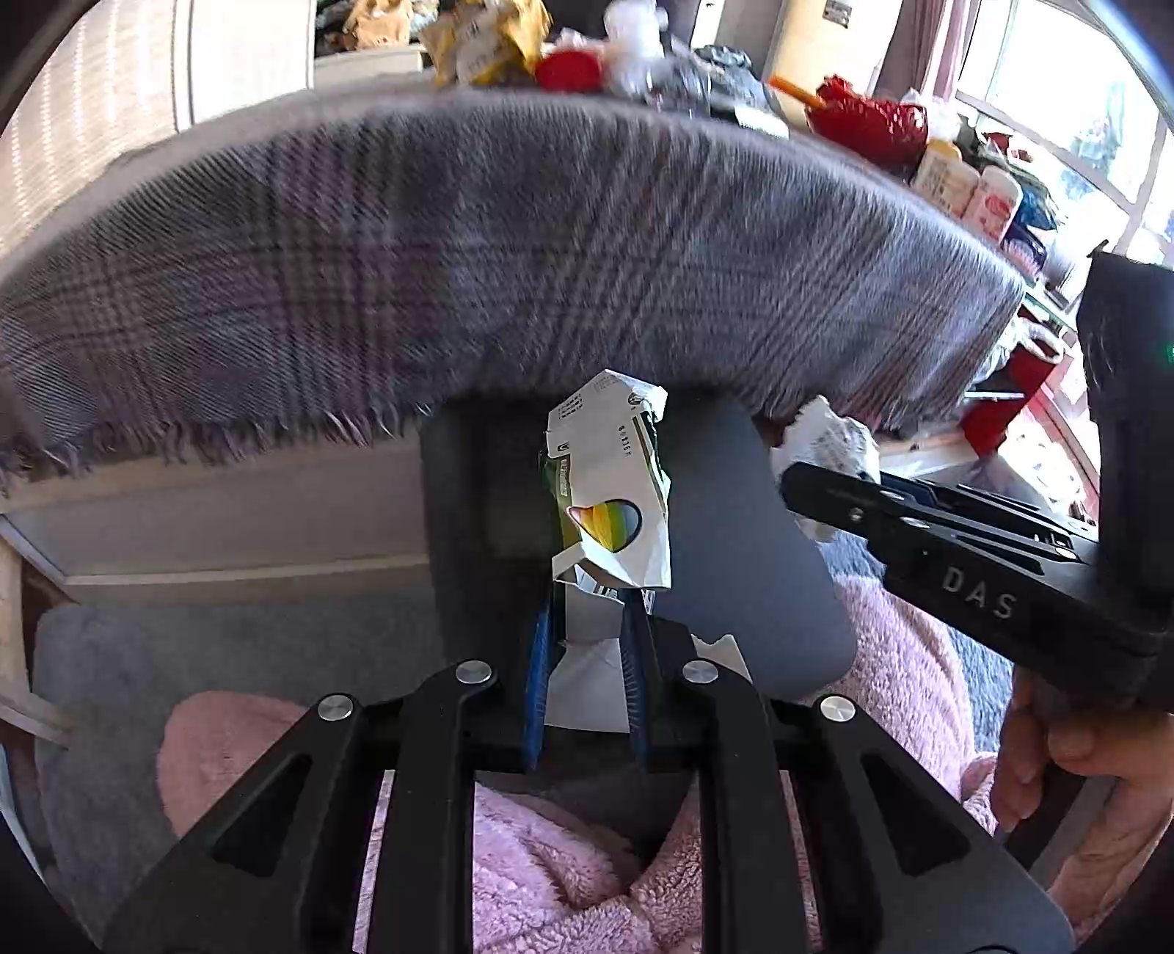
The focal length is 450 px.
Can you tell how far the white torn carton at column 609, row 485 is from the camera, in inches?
5
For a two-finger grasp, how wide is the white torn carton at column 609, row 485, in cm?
4
